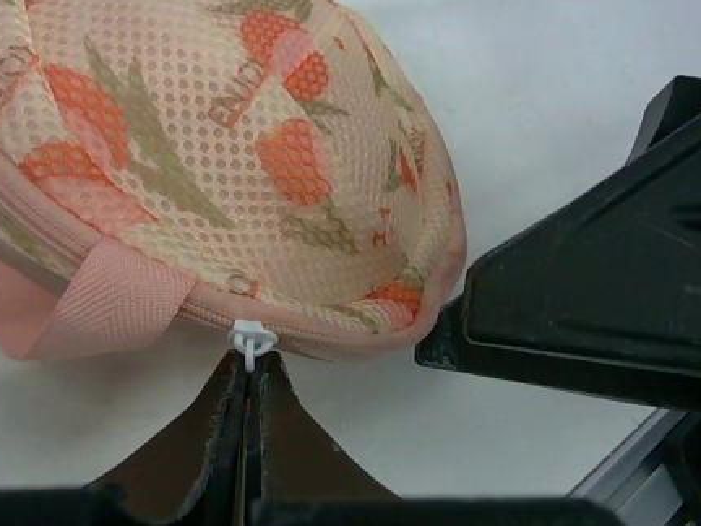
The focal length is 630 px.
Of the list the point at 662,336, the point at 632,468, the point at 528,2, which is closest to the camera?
the point at 662,336

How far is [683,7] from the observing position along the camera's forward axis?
1.554 ft

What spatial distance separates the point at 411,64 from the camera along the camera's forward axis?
0.31 m

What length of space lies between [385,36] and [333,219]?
0.582ft

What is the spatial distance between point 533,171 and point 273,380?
0.24 m

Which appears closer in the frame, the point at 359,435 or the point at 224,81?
the point at 224,81

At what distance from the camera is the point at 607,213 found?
0.333 feet

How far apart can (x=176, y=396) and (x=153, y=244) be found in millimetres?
92

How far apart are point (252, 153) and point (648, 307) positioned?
8.6cm

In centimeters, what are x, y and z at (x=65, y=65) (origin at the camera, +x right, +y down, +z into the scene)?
(-6.1, -4.2, 12.9)

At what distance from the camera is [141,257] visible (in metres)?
0.12

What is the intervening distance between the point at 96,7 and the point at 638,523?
0.30 metres

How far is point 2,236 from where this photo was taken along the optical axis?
13.0cm

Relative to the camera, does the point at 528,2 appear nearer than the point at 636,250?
No

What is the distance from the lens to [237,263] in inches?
5.46

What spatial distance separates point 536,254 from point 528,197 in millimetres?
233

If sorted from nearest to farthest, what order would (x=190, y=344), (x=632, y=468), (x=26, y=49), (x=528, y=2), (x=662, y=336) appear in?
1. (x=662, y=336)
2. (x=26, y=49)
3. (x=190, y=344)
4. (x=632, y=468)
5. (x=528, y=2)

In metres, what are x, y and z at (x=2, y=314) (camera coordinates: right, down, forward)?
(-0.099, 0.015, 0.172)

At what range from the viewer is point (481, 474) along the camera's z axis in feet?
0.86

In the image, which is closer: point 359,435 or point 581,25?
point 359,435

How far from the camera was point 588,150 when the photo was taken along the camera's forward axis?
14.19 inches

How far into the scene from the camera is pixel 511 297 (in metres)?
0.10

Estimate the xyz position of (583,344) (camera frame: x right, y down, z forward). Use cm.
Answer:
(3.4, 1.2, 9.7)
